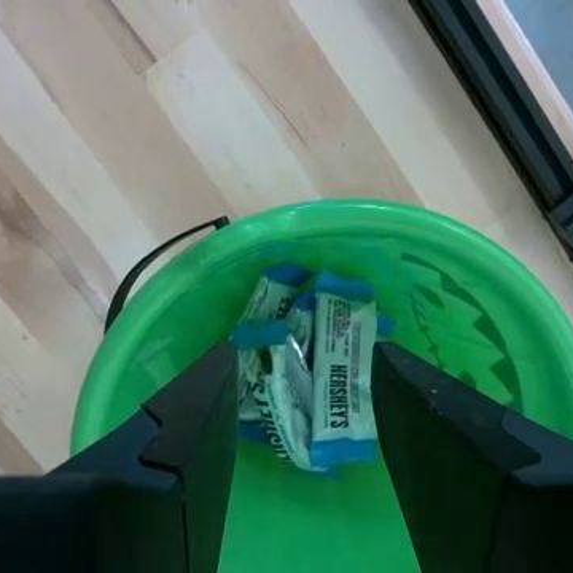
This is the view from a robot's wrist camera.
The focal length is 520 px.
Moving straight along its axis, the tool tip reaches the level of the green plastic bucket at (483, 323) after 78 mm.
